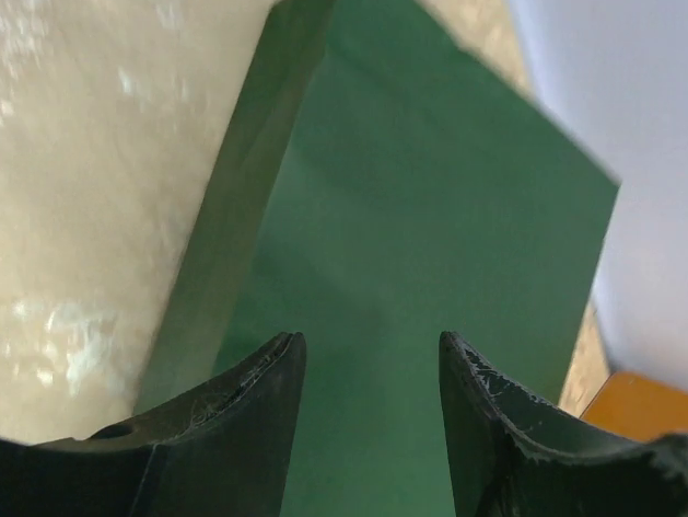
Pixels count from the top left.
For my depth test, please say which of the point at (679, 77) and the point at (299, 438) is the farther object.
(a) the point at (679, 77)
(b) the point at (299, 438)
a
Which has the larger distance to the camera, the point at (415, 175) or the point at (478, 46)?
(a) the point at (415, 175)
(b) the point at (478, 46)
b
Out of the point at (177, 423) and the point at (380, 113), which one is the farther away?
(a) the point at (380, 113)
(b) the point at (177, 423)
a
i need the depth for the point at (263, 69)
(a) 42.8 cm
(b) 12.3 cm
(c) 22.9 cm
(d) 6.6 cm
c
